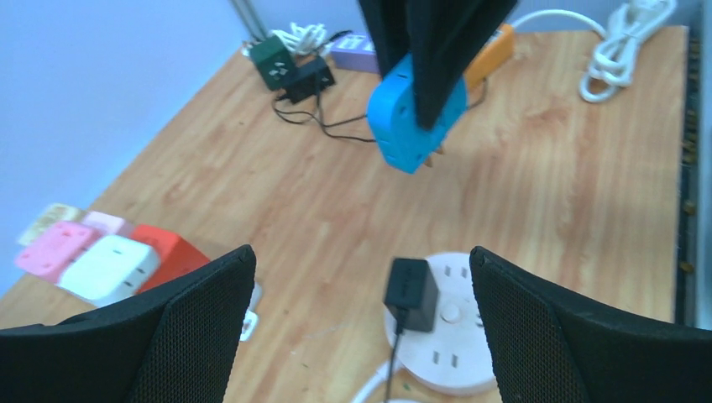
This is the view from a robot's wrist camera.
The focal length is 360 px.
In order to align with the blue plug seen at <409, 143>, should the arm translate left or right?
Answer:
I'd say right.
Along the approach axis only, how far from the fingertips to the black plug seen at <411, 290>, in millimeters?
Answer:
Still 27 mm.
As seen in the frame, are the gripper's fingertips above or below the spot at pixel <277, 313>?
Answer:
The gripper's fingertips appear above the spot at pixel <277, 313> in the frame.
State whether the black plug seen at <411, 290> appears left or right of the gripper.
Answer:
Right, judging by the image.
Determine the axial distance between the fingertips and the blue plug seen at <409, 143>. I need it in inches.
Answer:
2.8 in.
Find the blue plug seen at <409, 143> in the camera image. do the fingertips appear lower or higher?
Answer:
The fingertips are lower in the camera image.
